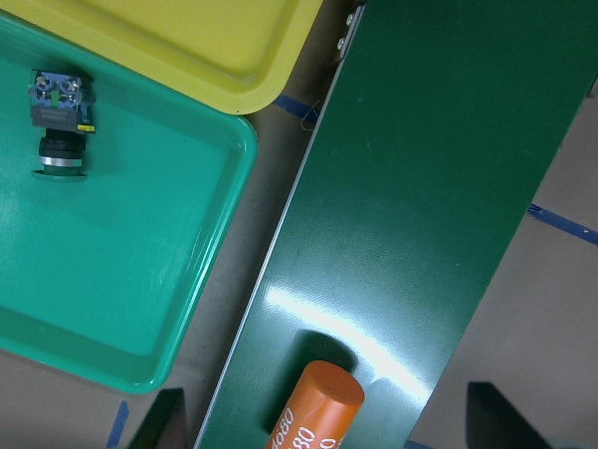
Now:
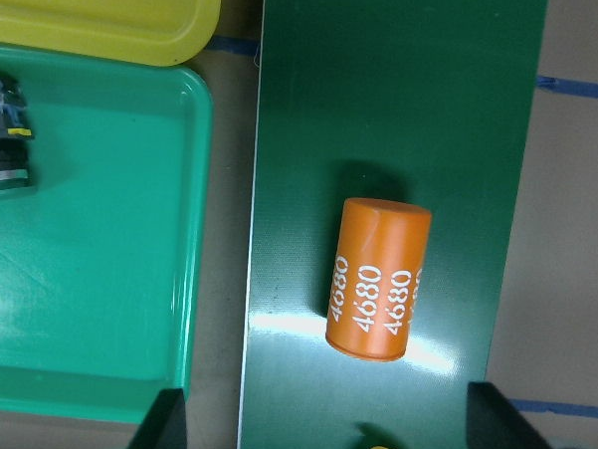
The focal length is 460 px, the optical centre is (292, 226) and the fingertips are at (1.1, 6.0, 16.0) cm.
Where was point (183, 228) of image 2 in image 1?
[202, 243]
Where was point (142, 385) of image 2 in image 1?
[129, 357]
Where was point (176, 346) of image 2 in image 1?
[168, 334]
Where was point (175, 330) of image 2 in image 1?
[171, 322]
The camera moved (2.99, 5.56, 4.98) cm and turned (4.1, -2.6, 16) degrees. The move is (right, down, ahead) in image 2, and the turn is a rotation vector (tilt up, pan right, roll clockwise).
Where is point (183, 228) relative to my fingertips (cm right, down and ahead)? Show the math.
In image 1: (202, 243)
Lens distortion: small
Without the rotation = (202, 243) rotated by (-4.1, 2.6, -16) degrees = (235, 297)
Shift in y = 297 − 228 = 69 px
Pixels from centre = 297 − 226 = 71 px
Depth = (focal length × move down − pixels from centre × move ahead) / shift = (460 × 5.56 − 71 × 4.98) / 69 = (2557.6 − 353.58) / 69 = 2204.02 / 69 = 31.9 cm
Right of the camera = (x − centre x) × depth / focal length = (183 − 292) × 31.9 / 460 = -7.6 cm
Down from the camera = (y − centre y) × depth / focal length = (228 − 226) × 31.9 / 460 = 0.1 cm
From the fingertips = (right, down, depth) − fingertips = (-7.6, 0.1, 31.9) − (1.1, 6.0, 16.0) = (-8.7, -5.9, 15.9) cm
Between the fingers? no
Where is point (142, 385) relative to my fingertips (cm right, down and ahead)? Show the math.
In image 1: (129, 357)
Lens distortion: small
Without the rotation = (129, 357) rotated by (-4.1, 2.6, -16) degrees = (195, 429)
Shift in x = 195 − 142 = 53 px
Pixels from centre = 195 − 292 = -97 px
Depth = (focal length × move right − pixels from centre × move ahead) / shift = (460 × 2.99 − (-97) × 4.98) / 53 = (1375.4 − (-483.06)) / 53 = 1858.46 / 53 = 35.1 cm
Right of the camera = (x − centre x) × depth / focal length = (142 − 292) × 35.1 / 460 = -11.4 cm
Down from the camera = (y − centre y) × depth / focal length = (385 − 226) × 35.1 / 460 = 12.1 cm
From the fingertips = (right, down, depth) − fingertips = (-11.4, 12.1, 35.1) − (1.1, 6.0, 16.0) = (-12.5, 6.1, 19.1) cm
Between the fingers? no
